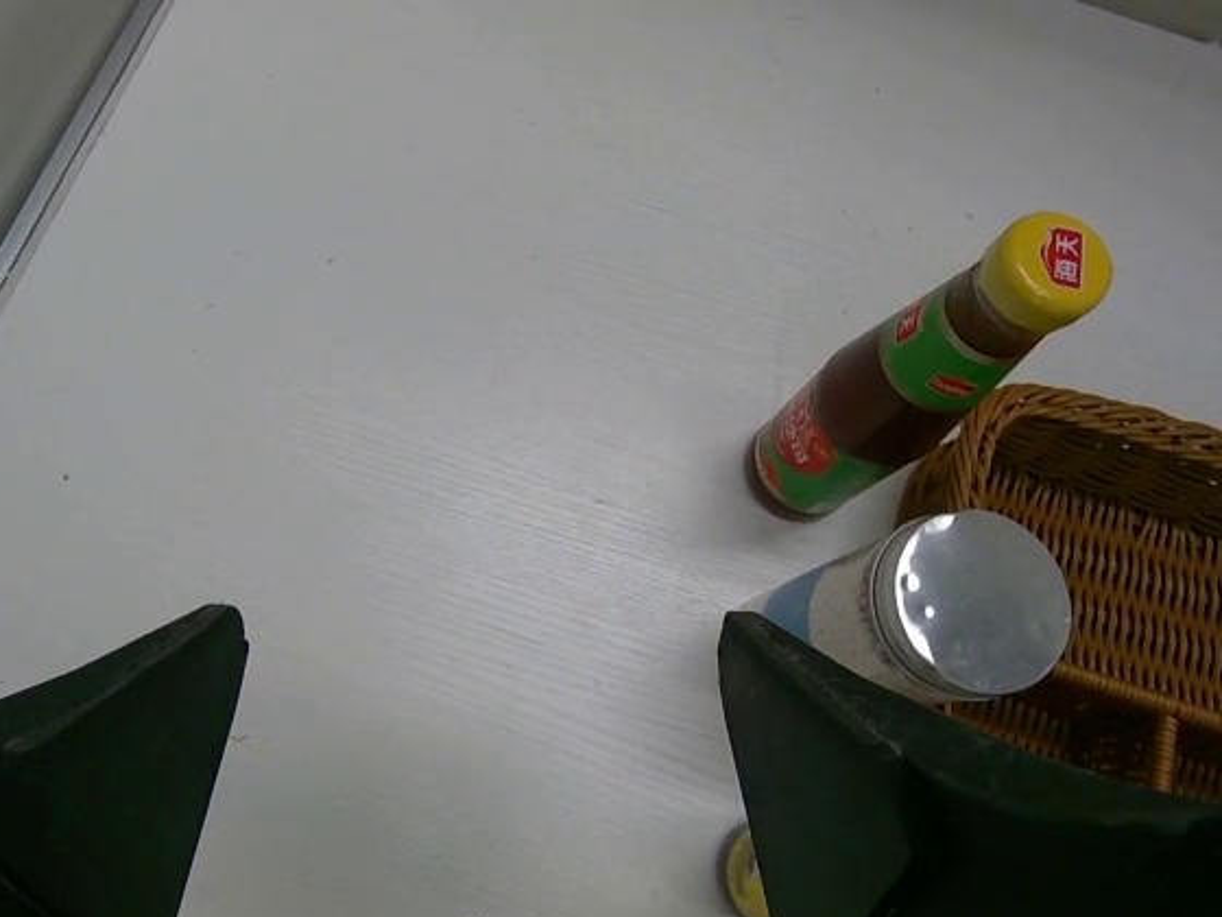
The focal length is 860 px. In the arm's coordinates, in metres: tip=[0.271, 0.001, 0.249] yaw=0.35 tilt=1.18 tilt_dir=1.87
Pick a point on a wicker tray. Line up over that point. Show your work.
Wicker tray: pixel (1113, 481)
Spot straight below the gripper: (436, 724)
Offset right in the image ≈ 0.322 m
Offset up in the image ≈ 0.113 m
Image right, in the arm's axes = (cos(yaw), sin(yaw)) = (cos(0.35), sin(0.35)) = (0.939, 0.343)
Image up, in the arm's axes = (-sin(yaw), cos(yaw)) = (-0.343, 0.939)
Move = offset right * image right + offset up * image up = 0.322 * (0.939, 0.343) + 0.113 * (-0.343, 0.939) = (0.264, 0.217) m
Goal = tip + move = (0.271, 0.001) + (0.264, 0.217) = (0.535, 0.218) m
Length of the move = sqrt(0.264^2 + 0.217^2) = 0.342 m
Lined up already (within 0.02 m)? 0.342 >= 0.02, so no
